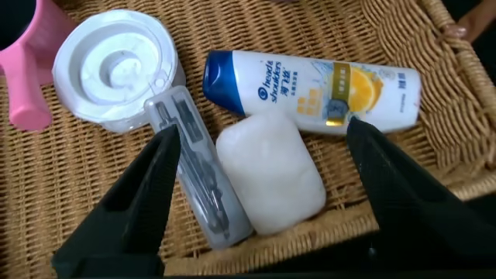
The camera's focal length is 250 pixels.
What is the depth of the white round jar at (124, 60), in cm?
20.4
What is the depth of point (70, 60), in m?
0.21
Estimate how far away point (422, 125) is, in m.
0.21
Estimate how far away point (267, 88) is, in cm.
19.0
